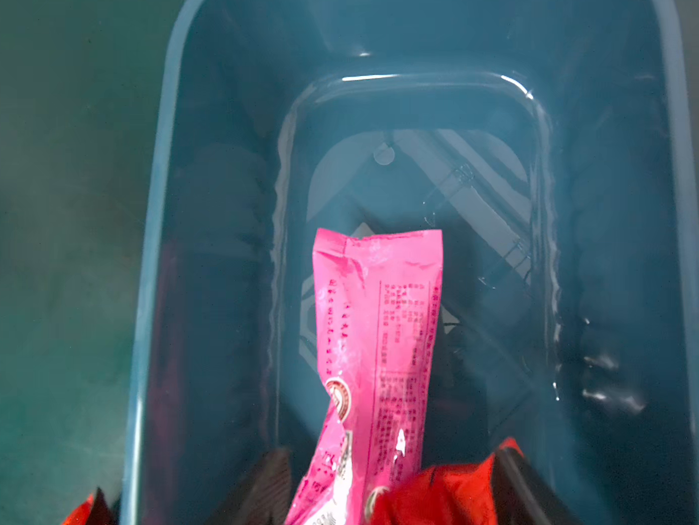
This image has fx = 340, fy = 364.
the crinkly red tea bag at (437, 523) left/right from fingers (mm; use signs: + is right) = 15
